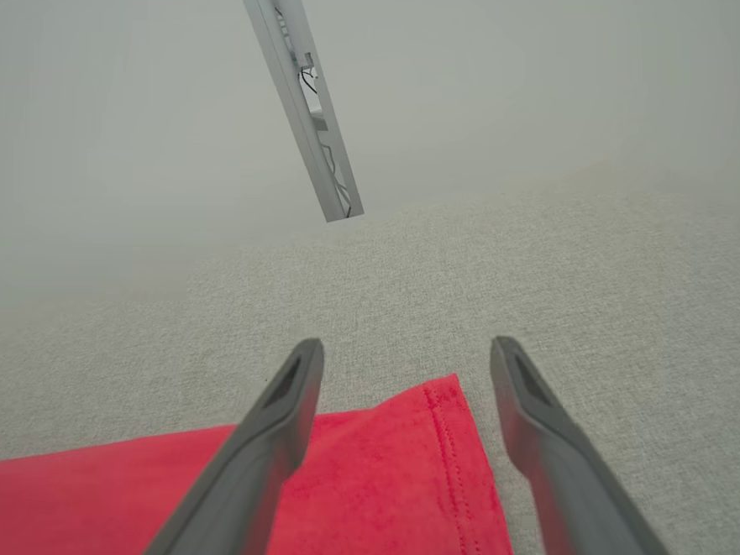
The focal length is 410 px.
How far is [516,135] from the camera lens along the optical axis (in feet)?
2.24

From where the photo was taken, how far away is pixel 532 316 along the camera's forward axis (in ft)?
0.76

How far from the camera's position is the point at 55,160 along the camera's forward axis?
699 mm

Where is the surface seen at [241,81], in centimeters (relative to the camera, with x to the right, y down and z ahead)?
(-18.7, -28.5, 64.7)

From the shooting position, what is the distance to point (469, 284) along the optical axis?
271 millimetres

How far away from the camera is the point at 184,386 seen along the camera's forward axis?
0.25 m

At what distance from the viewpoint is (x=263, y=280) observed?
1.161 feet

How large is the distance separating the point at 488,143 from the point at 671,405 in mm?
594

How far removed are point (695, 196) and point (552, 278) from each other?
0.17m

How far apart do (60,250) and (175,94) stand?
14.48 inches

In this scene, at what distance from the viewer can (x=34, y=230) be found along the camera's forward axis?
29.81 inches

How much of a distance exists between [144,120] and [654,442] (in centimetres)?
75.4

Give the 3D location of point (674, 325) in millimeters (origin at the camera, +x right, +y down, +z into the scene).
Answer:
(160, 25, 205)

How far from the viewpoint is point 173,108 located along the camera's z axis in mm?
664

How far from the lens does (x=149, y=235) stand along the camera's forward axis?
0.77 m

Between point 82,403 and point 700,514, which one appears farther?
point 82,403

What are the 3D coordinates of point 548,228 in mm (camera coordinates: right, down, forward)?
(136, -38, 314)

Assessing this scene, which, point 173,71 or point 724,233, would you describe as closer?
point 724,233

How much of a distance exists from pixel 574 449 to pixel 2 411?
1.194 feet

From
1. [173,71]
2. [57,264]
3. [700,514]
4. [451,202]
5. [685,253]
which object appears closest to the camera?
[700,514]

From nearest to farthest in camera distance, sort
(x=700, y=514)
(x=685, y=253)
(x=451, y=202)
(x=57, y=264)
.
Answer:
(x=700, y=514) → (x=685, y=253) → (x=451, y=202) → (x=57, y=264)

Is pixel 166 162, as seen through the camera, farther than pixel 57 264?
No

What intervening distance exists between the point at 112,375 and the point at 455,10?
61.1cm
